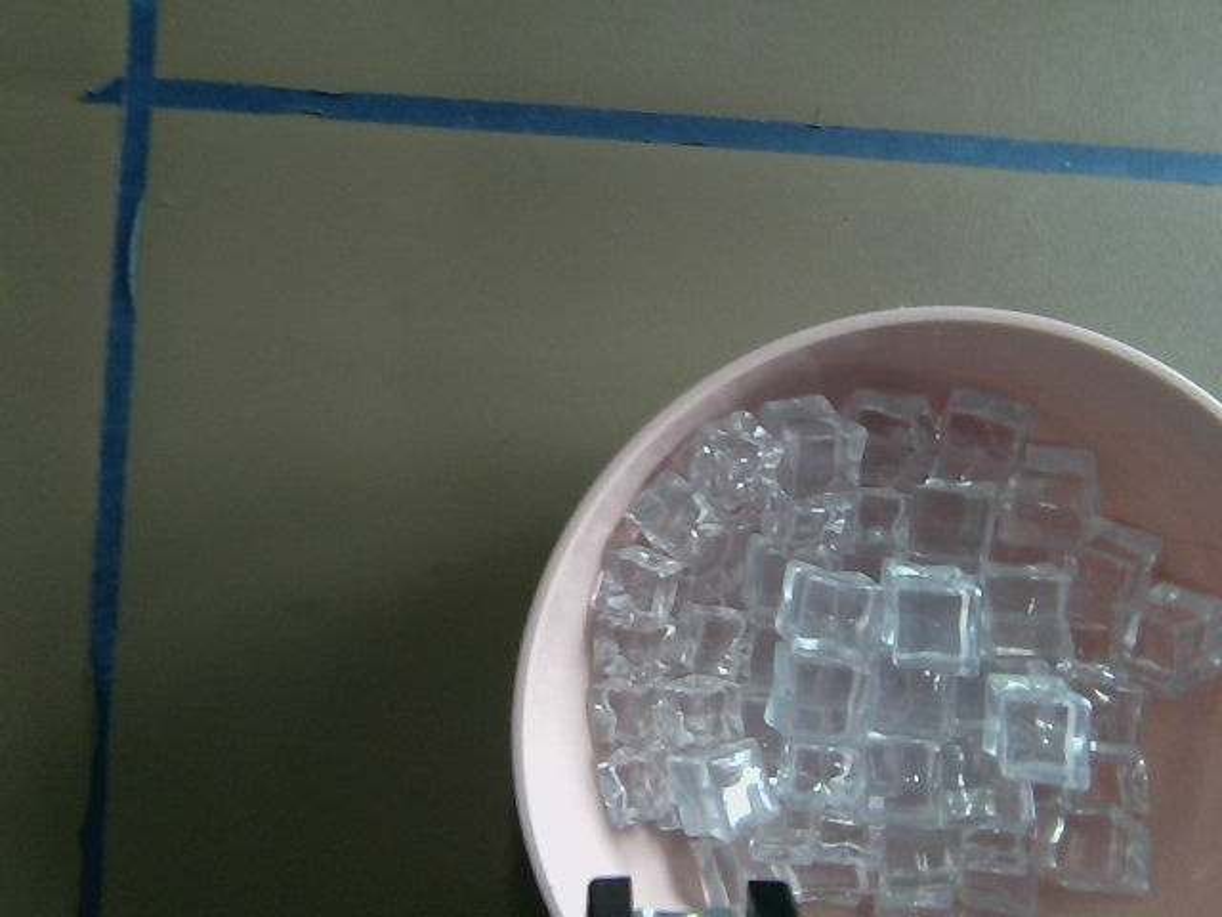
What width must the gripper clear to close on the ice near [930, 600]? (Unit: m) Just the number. 0.025
